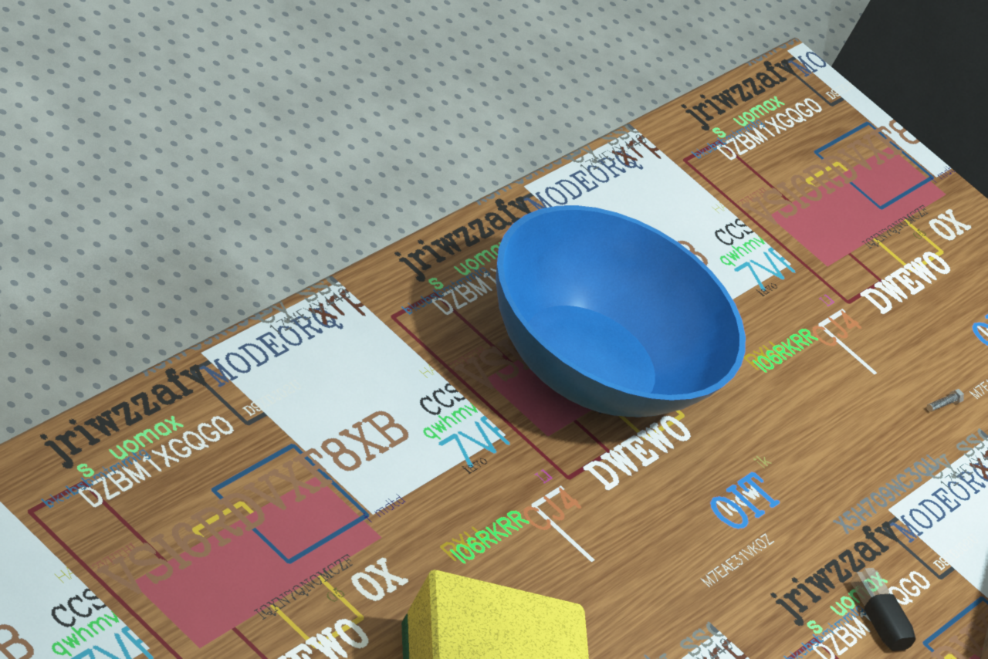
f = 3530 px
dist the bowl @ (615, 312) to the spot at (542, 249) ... 0.05 m
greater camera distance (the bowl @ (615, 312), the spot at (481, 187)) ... The spot at (481, 187)
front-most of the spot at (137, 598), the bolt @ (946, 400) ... The spot at (137, 598)
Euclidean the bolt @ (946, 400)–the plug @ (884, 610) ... 0.17 m
